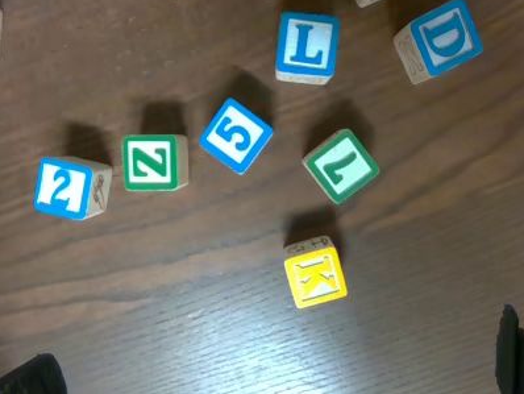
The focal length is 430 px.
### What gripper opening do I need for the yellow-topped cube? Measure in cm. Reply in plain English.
I'd estimate 3.0 cm.

